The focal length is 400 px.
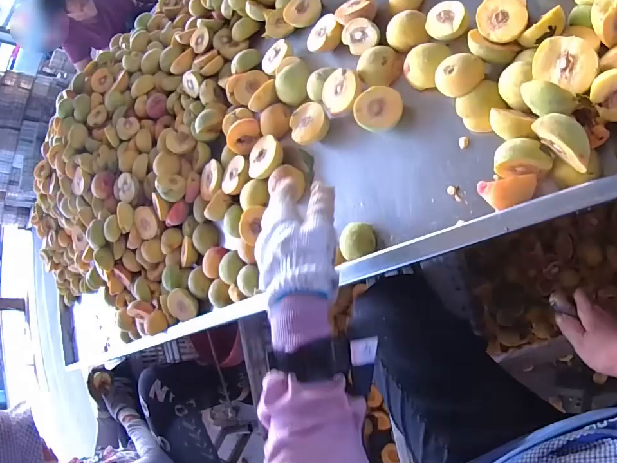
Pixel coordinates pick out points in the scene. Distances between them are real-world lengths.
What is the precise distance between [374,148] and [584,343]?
13.67 inches

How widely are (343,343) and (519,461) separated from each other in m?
0.21

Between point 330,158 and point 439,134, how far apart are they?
0.537ft

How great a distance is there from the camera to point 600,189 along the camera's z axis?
0.27 m

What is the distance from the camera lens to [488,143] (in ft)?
1.31

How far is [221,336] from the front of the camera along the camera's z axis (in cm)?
97.3

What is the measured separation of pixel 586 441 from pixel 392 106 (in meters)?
0.43

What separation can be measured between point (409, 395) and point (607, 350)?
0.689 feet

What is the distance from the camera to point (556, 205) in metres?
0.30

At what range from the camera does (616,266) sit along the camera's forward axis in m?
0.44

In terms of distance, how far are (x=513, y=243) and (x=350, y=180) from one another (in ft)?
0.93

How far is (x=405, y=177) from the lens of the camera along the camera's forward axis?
1.524ft

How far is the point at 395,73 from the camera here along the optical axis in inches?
19.27

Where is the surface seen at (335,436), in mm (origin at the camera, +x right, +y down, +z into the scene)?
(13, 164, 291)

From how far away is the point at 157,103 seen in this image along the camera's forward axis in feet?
2.71

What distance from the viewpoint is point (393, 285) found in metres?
0.50

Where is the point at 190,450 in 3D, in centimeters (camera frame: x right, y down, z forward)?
(-33.5, 51.6, 85.4)

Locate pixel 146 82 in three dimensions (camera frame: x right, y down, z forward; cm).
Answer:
(-41.6, -35.0, 85.6)
